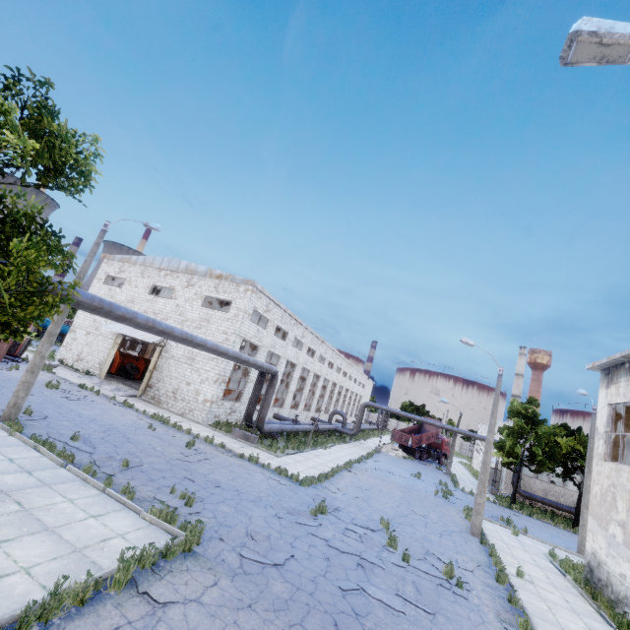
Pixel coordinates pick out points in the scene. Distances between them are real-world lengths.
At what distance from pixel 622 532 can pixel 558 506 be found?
23877 mm

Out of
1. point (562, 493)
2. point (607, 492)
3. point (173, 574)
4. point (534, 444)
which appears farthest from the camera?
point (562, 493)

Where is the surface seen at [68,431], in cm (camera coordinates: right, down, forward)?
(-1031, 488, 1317)

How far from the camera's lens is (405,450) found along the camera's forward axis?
4350 cm

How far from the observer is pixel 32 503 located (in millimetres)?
7691

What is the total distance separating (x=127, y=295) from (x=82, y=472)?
927 inches

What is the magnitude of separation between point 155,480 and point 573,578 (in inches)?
728

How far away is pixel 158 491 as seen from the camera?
1034cm

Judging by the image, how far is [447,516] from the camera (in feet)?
60.5

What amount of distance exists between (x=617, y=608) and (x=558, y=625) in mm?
4296

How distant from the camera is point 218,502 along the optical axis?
1089cm

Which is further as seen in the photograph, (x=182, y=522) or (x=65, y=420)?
(x=65, y=420)

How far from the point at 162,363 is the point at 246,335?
7248 mm

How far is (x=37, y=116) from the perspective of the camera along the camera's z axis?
7.33m

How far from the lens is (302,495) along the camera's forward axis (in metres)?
14.3

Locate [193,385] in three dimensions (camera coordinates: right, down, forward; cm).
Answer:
(-934, 541, 2420)

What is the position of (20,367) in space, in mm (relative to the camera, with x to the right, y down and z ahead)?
(-21322, 3809, 22781)

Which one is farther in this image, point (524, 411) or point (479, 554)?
point (524, 411)

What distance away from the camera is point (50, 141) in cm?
708

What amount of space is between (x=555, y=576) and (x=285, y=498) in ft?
41.2

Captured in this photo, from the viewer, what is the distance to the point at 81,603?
17.5 feet

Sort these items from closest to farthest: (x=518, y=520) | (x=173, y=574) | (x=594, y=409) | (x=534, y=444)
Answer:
1. (x=173, y=574)
2. (x=594, y=409)
3. (x=518, y=520)
4. (x=534, y=444)

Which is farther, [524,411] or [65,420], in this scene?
[524,411]
